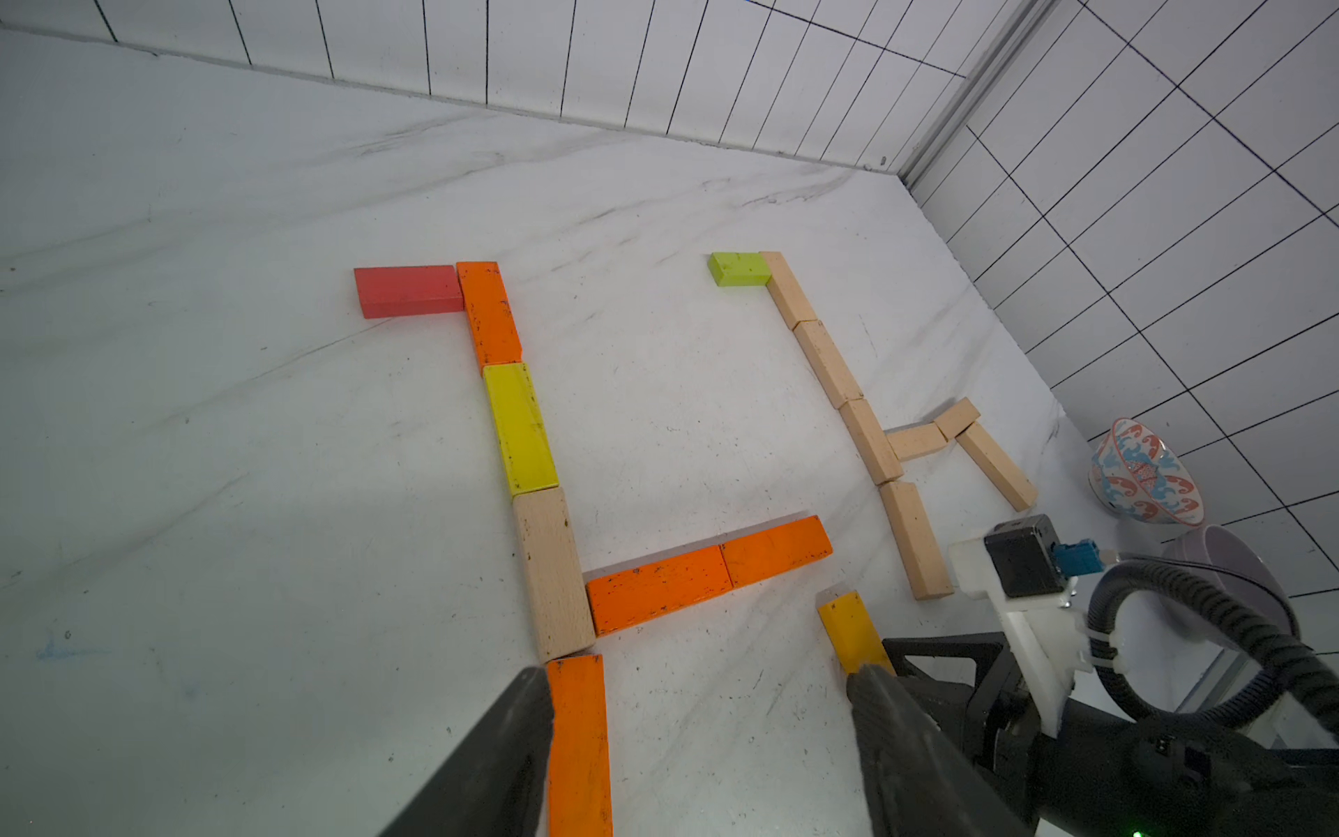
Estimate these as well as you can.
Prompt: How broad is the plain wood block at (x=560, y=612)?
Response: 0.029 m

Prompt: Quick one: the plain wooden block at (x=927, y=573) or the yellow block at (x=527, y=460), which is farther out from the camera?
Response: the plain wooden block

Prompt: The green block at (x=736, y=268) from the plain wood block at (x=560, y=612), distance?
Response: 0.334 m

